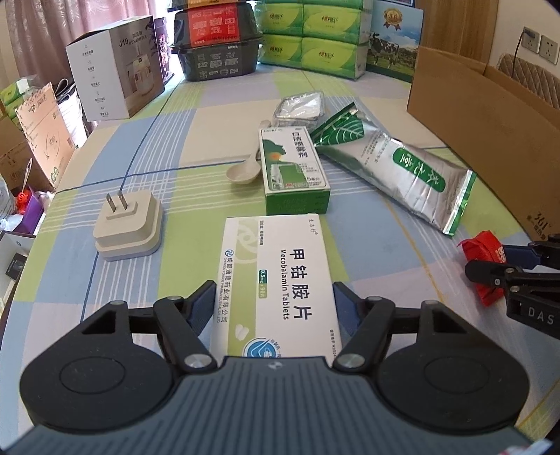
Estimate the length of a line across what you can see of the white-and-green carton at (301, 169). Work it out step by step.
Real size ≈ 5.5 cm
Edge pixels: (263, 174), (323, 167)
Apparent size = sqrt((323 - 263)^2 + (174 - 167)^2) = 60 px
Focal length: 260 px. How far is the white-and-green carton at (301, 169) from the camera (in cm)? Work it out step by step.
Distance from the camera = focal length * real size / apparent size = 260 * 5.5 / 60 = 23.8 cm
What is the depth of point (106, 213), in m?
0.198
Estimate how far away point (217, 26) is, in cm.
40.8
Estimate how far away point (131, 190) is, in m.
0.266
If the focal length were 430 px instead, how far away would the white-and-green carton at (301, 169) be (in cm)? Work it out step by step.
Distance from the camera = focal length * real size / apparent size = 430 * 5.5 / 60 = 39.4 cm
